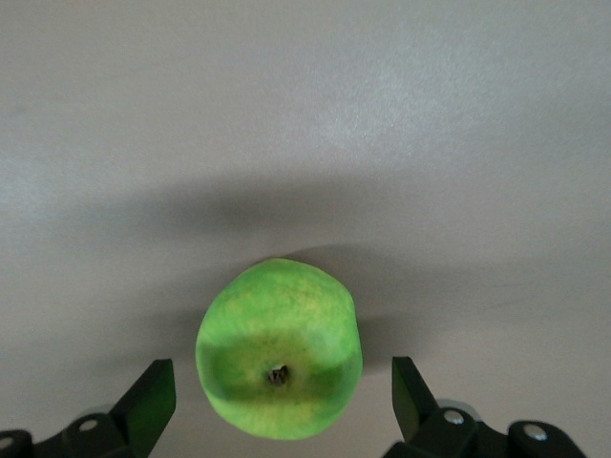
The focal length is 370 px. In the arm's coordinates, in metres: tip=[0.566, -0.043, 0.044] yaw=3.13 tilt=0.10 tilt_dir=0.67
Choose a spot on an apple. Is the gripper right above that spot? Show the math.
Apple: at (278, 382)
Going straight down, the gripper lands at: (283, 364)
Gap right in the image ~ 0.000 m
Gap up in the image ~ 0.001 m
Image right, in the arm's axes = (cos(yaw), sin(yaw)) = (cos(3.13), sin(3.13)) = (-1.000, 0.012)
Image up, in the arm's axes = (-sin(yaw), cos(yaw)) = (-0.012, -1.000)
Move = gap right * image right + gap up * image up = 0.000 * (-1.000, 0.012) + 0.001 * (-0.012, -1.000) = (0.000, -0.001) m
Goal = tip + move = (0.566, -0.043) + (0.000, -0.001) = (0.566, -0.044) m
Length of the move = sqrt(0.000**2 + (-0.001)**2) = 0.001 m
Lined up (within 0.02 m)? 0.001 < 0.02, so yes
